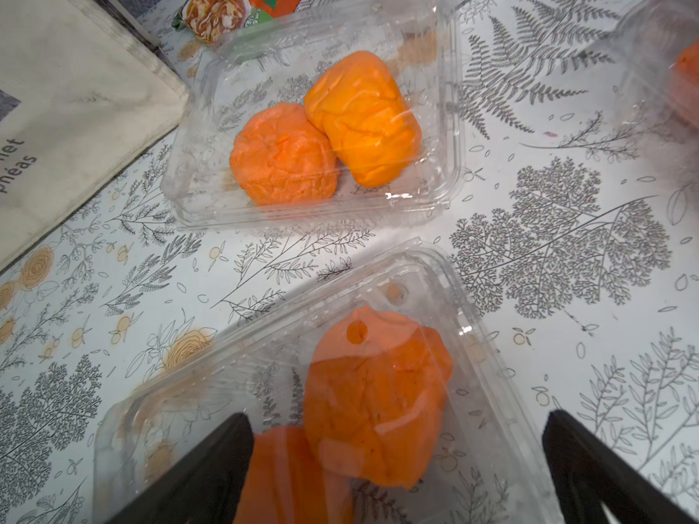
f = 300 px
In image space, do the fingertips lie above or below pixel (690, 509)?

above

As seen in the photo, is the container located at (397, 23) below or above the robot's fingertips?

above

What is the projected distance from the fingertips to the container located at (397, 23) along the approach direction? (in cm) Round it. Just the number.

26

